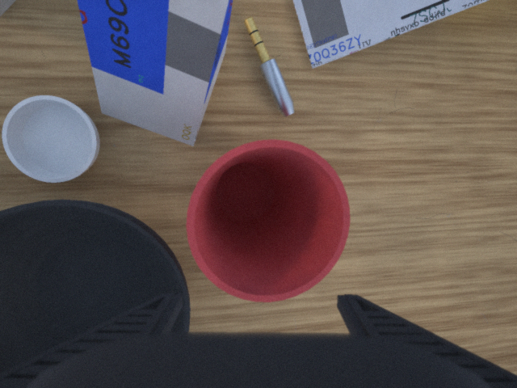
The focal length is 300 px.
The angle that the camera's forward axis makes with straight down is 12°.
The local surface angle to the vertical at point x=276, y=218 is 6°.
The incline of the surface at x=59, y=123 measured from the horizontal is 0°.
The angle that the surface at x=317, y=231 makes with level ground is 84°.
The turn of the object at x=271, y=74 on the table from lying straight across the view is 64°.
